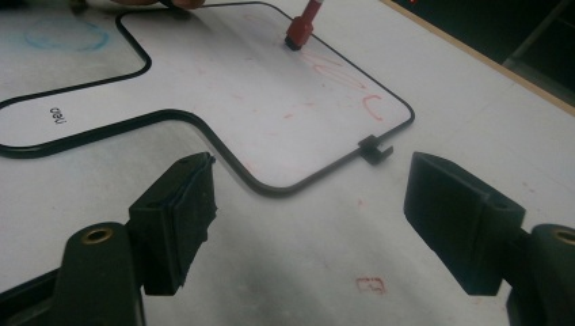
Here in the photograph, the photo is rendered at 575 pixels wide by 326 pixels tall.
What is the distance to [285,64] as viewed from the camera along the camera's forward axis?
0.783 feet

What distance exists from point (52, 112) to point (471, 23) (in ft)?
5.885

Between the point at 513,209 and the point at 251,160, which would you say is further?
the point at 251,160

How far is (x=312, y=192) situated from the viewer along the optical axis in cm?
16.3

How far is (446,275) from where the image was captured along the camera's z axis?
14.9 cm

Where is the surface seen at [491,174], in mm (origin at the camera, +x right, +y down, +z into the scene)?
(150, 9, 215)

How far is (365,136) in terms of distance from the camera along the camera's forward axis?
0.660 feet

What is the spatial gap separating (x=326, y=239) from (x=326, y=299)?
0.028 meters

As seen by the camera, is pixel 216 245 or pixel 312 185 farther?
pixel 312 185

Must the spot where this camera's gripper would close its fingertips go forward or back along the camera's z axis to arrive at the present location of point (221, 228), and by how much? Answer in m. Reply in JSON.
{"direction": "forward", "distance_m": 0.024}

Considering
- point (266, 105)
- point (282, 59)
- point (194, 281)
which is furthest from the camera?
point (282, 59)

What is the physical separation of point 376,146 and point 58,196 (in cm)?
17.4

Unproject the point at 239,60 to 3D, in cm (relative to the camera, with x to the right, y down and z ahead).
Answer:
(-3.7, -7.9, 22.6)

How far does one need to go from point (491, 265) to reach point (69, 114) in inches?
7.46

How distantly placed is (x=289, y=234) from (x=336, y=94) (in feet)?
0.417

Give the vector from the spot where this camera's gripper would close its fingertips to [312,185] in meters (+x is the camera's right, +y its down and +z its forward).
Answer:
(0.006, 0.006, 0.054)

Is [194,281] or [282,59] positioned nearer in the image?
[194,281]

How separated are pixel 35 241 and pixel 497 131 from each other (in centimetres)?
32.4

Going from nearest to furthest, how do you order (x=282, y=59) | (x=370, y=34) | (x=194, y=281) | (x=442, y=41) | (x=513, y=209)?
(x=513, y=209) → (x=194, y=281) → (x=282, y=59) → (x=370, y=34) → (x=442, y=41)

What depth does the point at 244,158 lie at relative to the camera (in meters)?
0.163

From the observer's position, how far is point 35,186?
128mm

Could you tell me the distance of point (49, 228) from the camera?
0.118 metres

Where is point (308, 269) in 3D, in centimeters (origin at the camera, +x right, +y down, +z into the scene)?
(1.0, 4.8, 13.4)

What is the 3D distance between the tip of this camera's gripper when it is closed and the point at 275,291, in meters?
0.051

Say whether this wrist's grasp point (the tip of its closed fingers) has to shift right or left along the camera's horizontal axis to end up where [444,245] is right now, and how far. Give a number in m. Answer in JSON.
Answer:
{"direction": "right", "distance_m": 0.035}

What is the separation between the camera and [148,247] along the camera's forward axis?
0.067 metres

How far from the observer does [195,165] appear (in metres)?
0.087
